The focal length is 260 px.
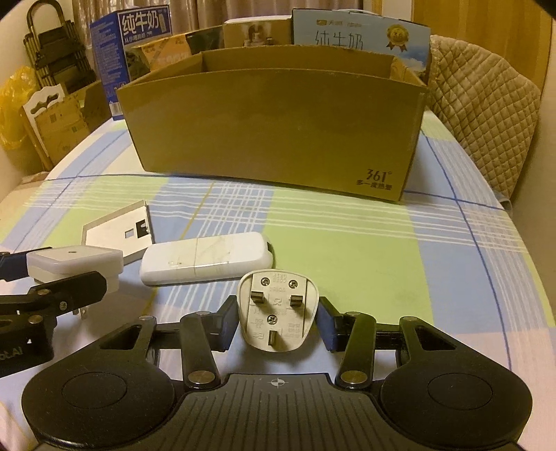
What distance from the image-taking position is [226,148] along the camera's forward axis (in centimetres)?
26.5

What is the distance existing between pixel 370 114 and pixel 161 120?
0.224 meters

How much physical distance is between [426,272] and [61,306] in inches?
10.24

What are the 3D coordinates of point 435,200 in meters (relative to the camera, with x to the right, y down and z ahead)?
(0.185, -0.047, 0.262)

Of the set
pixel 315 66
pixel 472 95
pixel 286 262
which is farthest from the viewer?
pixel 472 95

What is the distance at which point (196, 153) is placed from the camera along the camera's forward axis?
28.1cm

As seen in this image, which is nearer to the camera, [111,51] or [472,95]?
[111,51]

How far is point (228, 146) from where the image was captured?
26.2 centimetres

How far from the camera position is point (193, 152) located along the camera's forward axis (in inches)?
11.05

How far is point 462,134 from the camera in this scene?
1.712 ft

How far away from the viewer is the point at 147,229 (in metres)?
0.246

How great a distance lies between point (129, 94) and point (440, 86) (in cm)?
64.9

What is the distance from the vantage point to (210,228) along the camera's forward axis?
24.9 centimetres

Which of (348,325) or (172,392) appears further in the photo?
(348,325)

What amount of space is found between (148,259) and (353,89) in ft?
0.737

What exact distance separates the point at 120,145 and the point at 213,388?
501mm

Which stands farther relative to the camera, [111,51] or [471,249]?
[111,51]

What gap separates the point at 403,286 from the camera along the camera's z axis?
192 mm

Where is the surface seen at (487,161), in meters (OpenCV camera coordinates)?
(0.607, -0.228, 0.543)

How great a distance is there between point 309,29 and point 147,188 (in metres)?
0.397

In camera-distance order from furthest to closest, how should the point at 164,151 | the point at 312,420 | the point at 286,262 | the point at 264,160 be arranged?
the point at 164,151, the point at 264,160, the point at 286,262, the point at 312,420

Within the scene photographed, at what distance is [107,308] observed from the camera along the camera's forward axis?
0.185m

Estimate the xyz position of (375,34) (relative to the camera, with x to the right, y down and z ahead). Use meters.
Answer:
(0.183, -0.387, 0.347)
